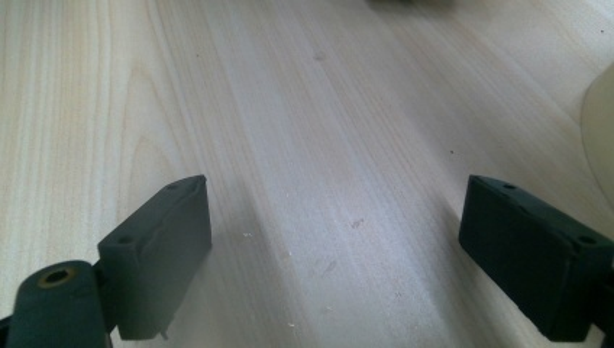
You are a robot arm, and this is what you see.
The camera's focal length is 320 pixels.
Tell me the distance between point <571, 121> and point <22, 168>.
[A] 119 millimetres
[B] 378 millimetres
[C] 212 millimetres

[C] 212 millimetres

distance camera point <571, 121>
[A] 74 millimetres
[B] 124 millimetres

[B] 124 millimetres

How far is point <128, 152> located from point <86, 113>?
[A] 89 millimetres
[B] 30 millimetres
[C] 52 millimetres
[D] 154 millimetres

[B] 30 millimetres

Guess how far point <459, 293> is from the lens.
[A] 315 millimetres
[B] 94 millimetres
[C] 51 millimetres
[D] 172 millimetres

[B] 94 millimetres

